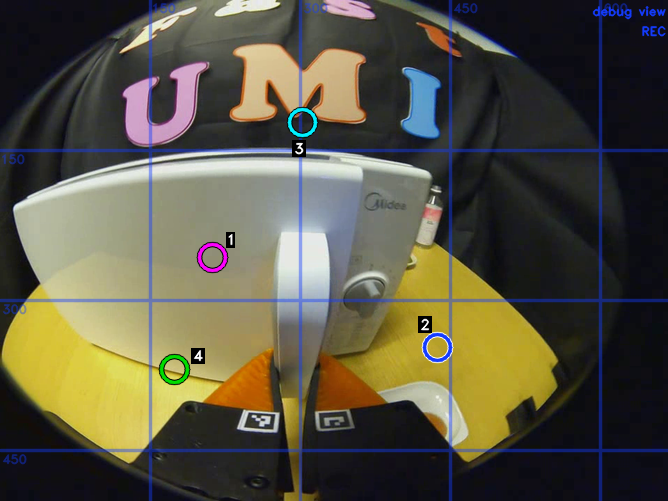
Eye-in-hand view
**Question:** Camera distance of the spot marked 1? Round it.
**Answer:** Roughly 11 centimetres.

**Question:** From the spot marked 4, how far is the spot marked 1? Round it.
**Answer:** Roughly 18 centimetres.

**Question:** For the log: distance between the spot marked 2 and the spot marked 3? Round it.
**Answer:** Roughly 60 centimetres.

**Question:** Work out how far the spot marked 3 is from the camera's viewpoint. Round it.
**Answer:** Roughly 47 centimetres.

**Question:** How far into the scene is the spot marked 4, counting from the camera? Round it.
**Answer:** Roughly 16 centimetres.

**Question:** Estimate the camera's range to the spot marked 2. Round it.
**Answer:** Roughly 28 centimetres.

